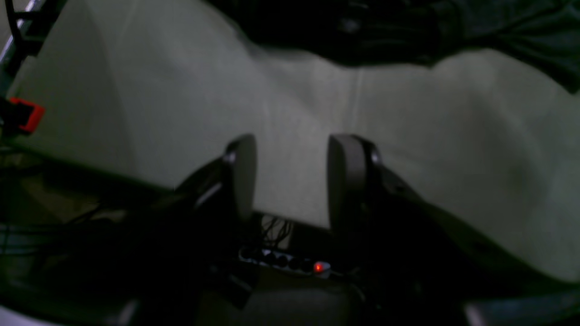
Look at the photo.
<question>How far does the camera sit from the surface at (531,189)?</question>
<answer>About 7.7 inches.</answer>
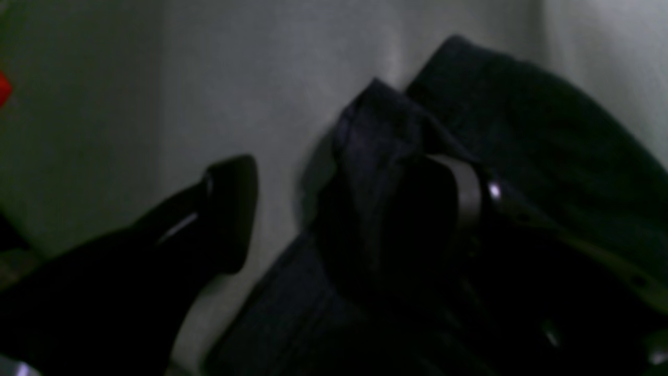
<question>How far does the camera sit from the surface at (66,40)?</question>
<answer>About 5.3 inches.</answer>
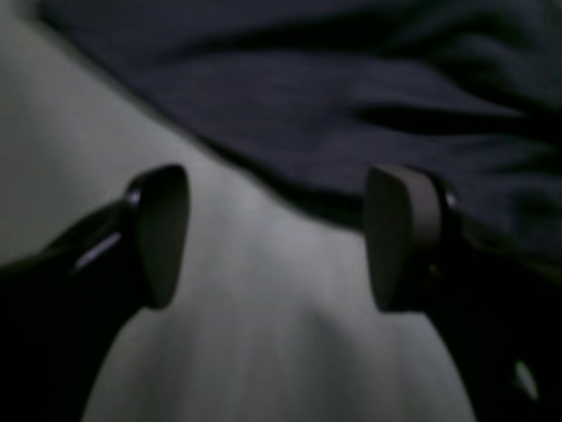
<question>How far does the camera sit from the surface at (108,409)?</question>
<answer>About 5.9 inches.</answer>
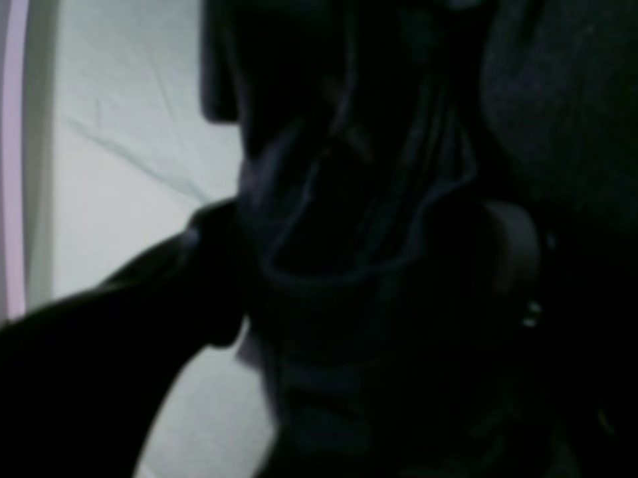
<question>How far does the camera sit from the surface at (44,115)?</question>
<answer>About 13.1 inches.</answer>
